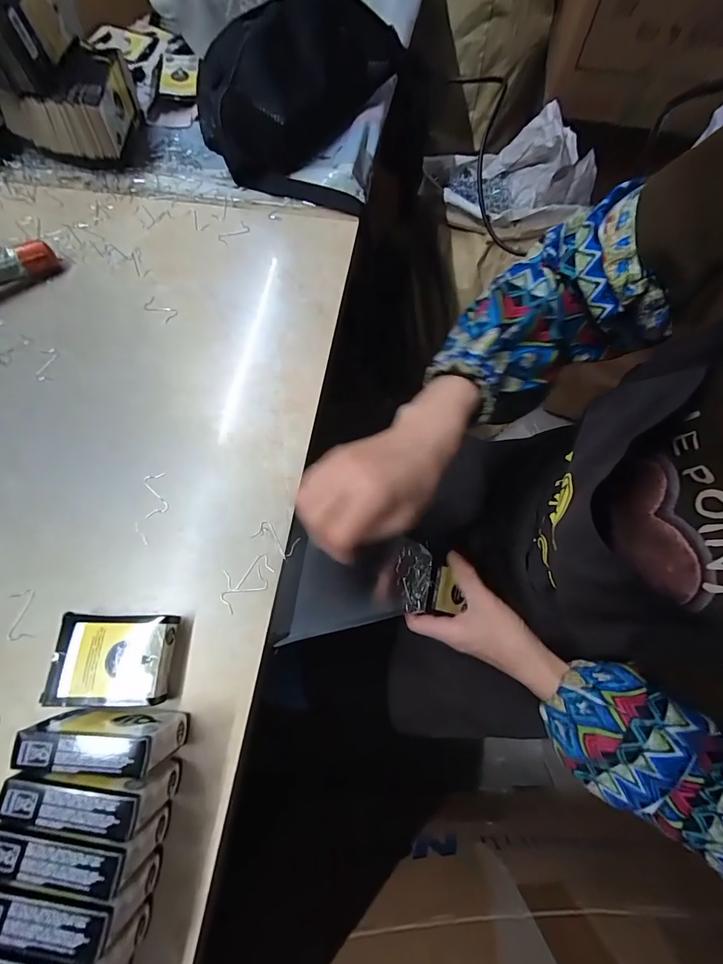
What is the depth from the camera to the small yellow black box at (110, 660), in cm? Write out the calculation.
Opposite edges: (51, 662), (172, 662)
Physical size parallel to the image plane ≈ 8.3 cm
Size in pixels = 172 - 51 = 121 px
Focal length ≈ 390 px
Depth = focal length * physical size / size in pixels = 390 * 8.3 / 121 = 26.8 cm
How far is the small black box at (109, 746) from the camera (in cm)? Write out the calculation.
Opposite edges: (14, 742), (186, 742)
Physical size parallel to the image plane ≈ 10.4 cm
Size in pixels = 186 - 14 = 172 px
Depth = focal length * physical size / size in pixels = 390 * 10.4 / 172 = 23.6 cm
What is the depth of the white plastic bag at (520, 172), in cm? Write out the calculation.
Opposite edges: (443, 199), (577, 138)
Physical size parallel to the image plane ≈ 27.5 cm
Size in pixels = sqrt((577 - 443)^2 + (199 - 138)^2) = 147 px
Depth = focal length * physical size / size in pixels = 390 * 27.5 / 147 = 73.0 cm
